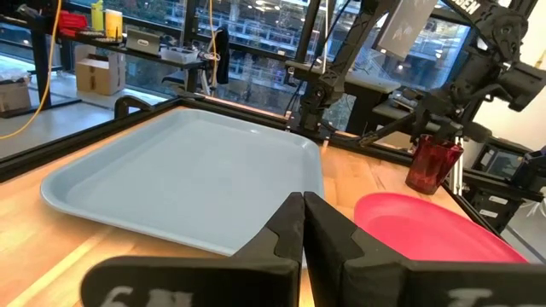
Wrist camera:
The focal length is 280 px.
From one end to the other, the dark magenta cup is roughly 120 mm.
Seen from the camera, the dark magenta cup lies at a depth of 594 mm.
